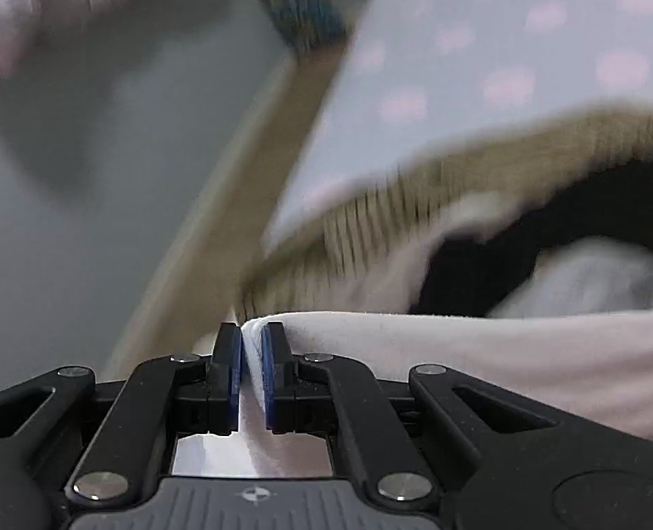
nearer item, the spot at (x=186, y=249) vs the spot at (x=519, y=302): the spot at (x=519, y=302)
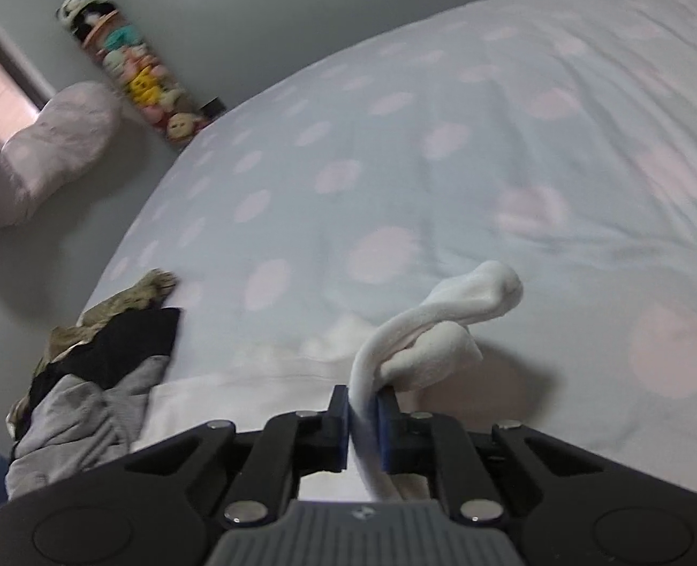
nearer item, the spot at (x=446, y=1) vs the spot at (x=553, y=107): the spot at (x=553, y=107)
